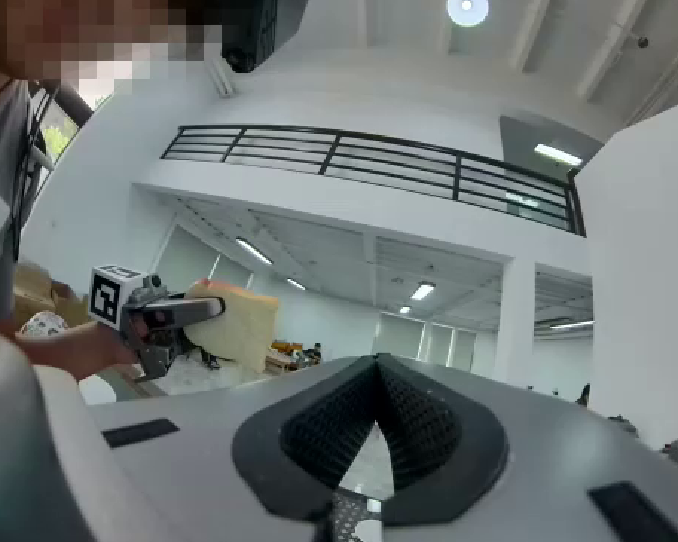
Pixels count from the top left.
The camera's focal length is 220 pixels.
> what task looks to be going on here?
Someone seems to be using a hand-held gripper to pick up or move a pale, bread-like slice.
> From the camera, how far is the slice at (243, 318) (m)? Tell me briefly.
About 0.30 m from the camera.
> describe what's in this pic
A wide-angle view past a dark gripper's jaws shows a person's arm with another gripper holding a pale, flat, bread-like piece, in a white high-ceilinged room with a railed balcony.
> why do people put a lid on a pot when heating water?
The lid keeps heat in, so the water boils faster.
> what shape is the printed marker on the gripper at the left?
It's a square.
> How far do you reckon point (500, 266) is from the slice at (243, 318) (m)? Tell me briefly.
approx 3.02 m
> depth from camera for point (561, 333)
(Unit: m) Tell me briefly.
Around 3.81 m.
